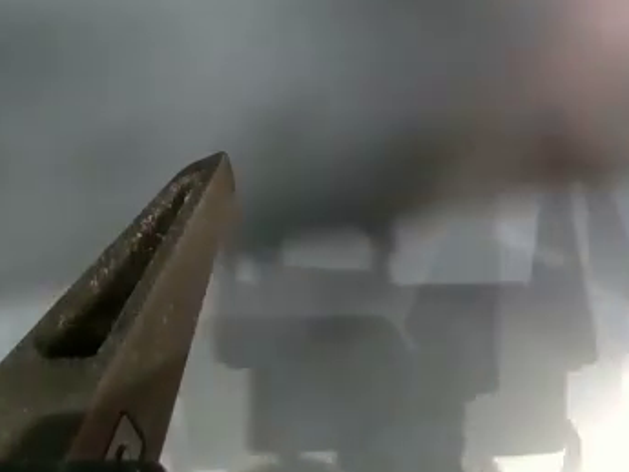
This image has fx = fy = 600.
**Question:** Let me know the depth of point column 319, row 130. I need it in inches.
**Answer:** 8

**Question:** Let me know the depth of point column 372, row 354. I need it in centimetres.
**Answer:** 17

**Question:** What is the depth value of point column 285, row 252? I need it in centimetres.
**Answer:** 18

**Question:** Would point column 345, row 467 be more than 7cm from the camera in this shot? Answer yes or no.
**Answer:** yes

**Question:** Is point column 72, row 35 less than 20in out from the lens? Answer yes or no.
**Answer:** yes

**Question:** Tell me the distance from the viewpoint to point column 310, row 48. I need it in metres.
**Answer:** 0.20

